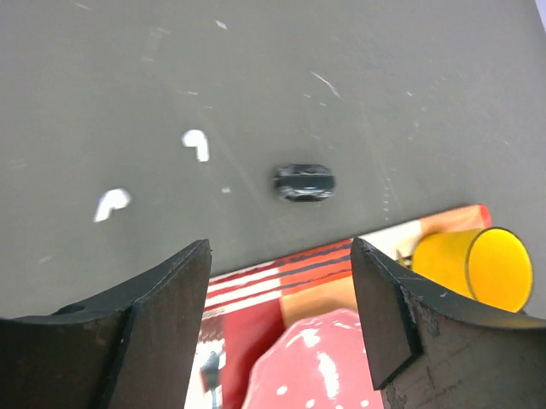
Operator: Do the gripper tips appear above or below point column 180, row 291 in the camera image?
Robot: above
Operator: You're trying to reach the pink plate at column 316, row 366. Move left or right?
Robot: right
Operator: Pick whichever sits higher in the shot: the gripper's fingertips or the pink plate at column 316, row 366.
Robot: the gripper's fingertips
